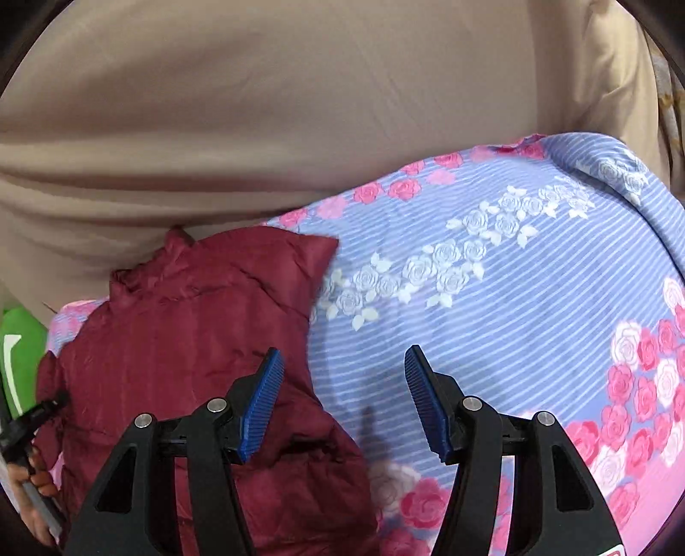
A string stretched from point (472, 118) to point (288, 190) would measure 25 cm.
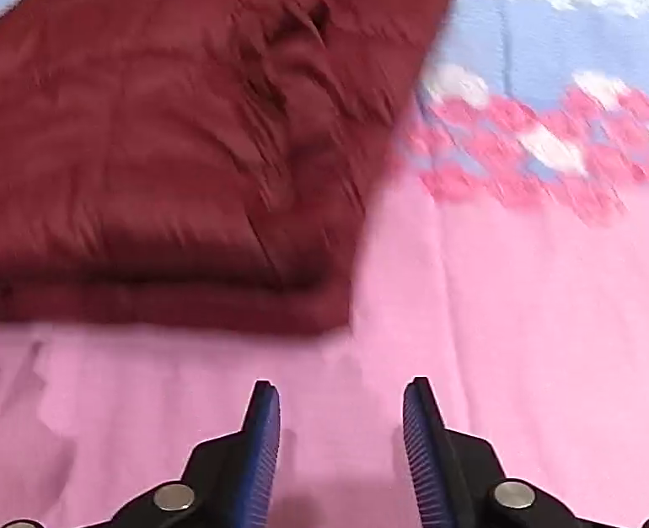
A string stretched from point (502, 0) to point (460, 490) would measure 39 cm.
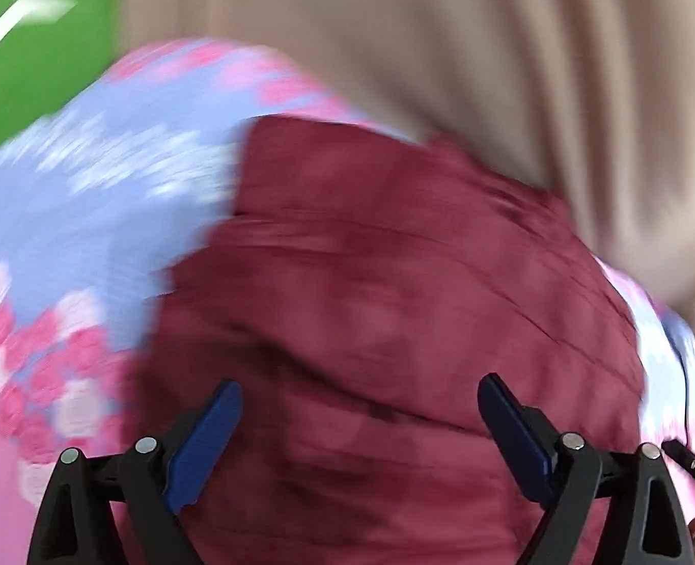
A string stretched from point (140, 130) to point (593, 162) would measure 48 cm.
